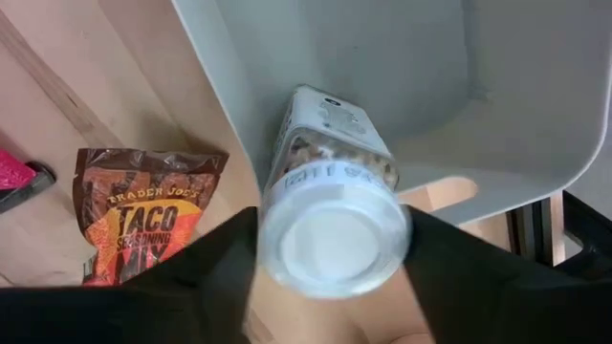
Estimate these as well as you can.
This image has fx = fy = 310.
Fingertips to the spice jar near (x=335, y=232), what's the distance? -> Roughly 0.8 in.
